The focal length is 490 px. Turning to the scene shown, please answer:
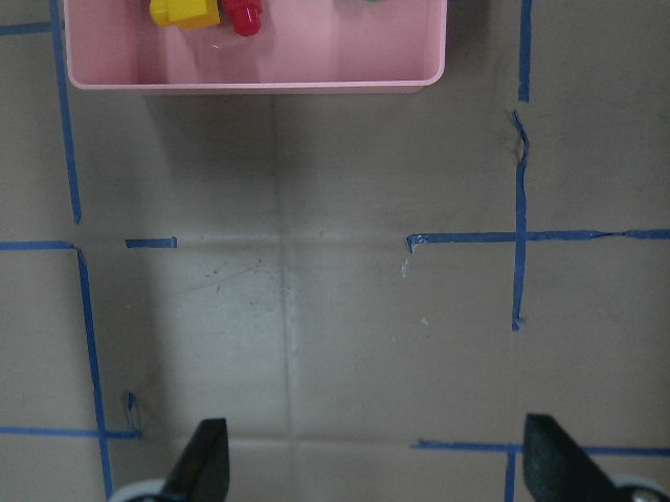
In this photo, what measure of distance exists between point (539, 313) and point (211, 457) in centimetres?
45.5

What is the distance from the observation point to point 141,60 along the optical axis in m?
0.512

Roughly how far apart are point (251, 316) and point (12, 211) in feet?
1.004

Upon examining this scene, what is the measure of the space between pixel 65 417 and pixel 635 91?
733 millimetres

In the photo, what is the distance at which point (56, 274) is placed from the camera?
1.871 ft

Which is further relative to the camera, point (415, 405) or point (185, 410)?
point (185, 410)

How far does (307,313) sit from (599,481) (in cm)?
44.1

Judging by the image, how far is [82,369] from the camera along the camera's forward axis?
0.588 m

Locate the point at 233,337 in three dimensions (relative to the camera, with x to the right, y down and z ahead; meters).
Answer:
(-0.118, 0.099, 0.557)

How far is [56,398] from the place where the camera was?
23.60 inches

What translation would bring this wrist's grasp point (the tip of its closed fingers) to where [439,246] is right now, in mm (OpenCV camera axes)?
(95, -63, 352)

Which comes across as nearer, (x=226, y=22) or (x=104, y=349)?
(x=226, y=22)

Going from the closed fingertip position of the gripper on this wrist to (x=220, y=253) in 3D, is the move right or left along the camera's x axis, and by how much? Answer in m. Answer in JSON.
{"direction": "left", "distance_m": 0.142}

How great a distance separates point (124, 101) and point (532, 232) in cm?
45.4

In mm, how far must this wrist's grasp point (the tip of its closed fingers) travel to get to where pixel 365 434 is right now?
427

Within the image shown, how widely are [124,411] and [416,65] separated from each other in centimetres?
51.9

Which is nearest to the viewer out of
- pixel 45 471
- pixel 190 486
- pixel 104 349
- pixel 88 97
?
pixel 190 486

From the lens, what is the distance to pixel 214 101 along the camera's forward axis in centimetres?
51.4

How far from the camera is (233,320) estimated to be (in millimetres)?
553

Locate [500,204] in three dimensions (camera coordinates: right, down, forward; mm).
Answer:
(167, -48, 497)

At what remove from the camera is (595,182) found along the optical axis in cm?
48.3

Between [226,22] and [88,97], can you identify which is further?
[88,97]

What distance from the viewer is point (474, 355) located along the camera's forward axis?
527mm

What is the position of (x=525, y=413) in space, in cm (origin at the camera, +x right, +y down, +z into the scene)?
(20.5, 17.8, 53.1)

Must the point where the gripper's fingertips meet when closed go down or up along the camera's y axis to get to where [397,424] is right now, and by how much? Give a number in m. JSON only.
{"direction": "down", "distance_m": 0.138}

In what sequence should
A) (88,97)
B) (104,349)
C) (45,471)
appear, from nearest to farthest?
(88,97) → (104,349) → (45,471)

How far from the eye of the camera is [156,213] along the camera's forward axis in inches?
21.36
